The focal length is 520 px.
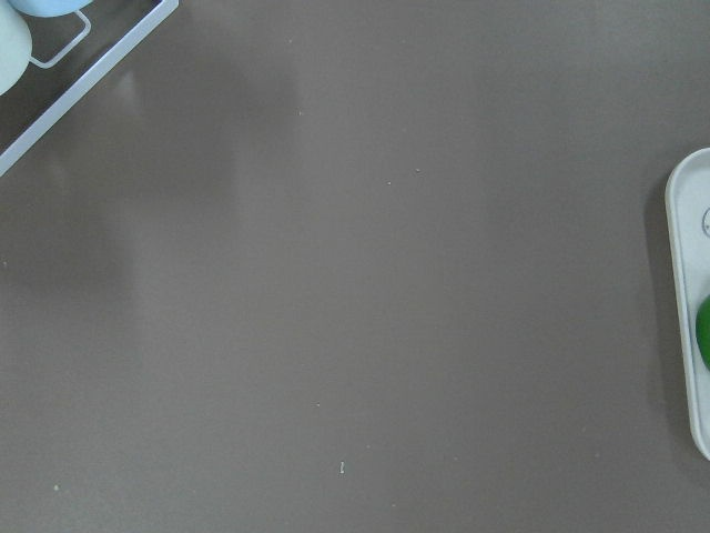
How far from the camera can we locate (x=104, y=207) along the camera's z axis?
349mm

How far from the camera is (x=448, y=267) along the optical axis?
355mm

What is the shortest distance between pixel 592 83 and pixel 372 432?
289 mm

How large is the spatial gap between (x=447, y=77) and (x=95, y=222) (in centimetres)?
26.2

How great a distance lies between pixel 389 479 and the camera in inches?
13.50

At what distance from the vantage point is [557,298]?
0.356 metres

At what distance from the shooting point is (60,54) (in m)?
0.345

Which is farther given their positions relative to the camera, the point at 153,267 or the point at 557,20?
the point at 557,20

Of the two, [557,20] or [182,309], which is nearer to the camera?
[182,309]

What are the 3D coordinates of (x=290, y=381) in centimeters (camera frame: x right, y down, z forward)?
(-4.4, 7.5, 34.5)

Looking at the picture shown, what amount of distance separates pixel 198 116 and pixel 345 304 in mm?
165

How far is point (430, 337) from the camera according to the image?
1.151ft

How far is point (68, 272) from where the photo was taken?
34.5cm

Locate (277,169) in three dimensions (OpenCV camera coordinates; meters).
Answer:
(-0.053, -0.069, 0.355)

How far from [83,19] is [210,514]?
1.118 feet

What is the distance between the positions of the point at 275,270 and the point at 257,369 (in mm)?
67

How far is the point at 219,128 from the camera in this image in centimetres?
35.5

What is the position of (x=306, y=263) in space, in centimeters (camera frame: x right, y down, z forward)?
(-3.3, -0.4, 35.1)

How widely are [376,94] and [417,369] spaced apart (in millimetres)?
192

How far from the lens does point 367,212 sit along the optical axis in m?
0.355

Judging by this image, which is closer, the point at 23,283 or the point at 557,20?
the point at 23,283
